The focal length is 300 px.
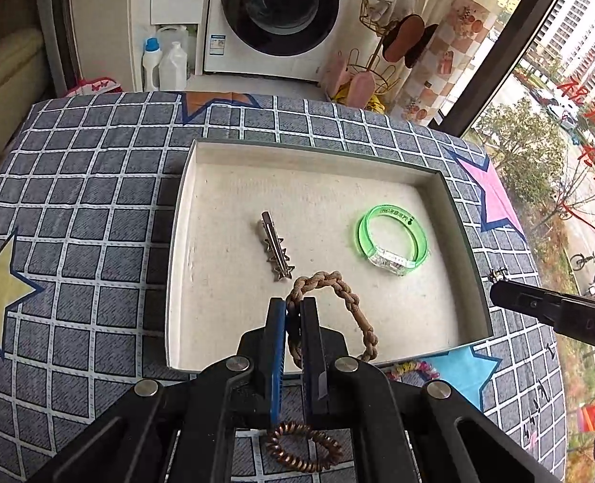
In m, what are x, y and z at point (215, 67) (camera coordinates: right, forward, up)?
(-0.383, 1.174, 0.812)

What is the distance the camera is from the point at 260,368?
0.08m

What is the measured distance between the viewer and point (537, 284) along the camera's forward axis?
1.106 feet

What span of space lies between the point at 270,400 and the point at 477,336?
27.0cm

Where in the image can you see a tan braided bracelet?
[353,301]

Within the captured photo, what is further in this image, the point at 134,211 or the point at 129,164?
the point at 129,164

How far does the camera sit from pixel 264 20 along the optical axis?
3.070ft

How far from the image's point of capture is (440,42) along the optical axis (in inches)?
29.18

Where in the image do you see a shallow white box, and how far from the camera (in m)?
[183,238], 0.240 m

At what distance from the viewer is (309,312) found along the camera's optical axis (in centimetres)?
10.5

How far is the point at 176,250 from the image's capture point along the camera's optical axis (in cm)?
21.6

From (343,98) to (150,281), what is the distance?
1286 mm

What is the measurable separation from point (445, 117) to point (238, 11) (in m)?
0.99

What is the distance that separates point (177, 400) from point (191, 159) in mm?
235

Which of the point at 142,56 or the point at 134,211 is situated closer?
the point at 134,211

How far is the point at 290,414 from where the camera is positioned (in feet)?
0.65

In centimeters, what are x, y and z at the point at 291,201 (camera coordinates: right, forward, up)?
(-0.6, 28.8, 4.0)

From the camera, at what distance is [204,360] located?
20.2 cm

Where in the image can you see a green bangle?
[391, 241]

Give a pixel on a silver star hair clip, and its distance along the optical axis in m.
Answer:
(276, 253), 0.249 m

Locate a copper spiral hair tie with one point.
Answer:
[305, 446]
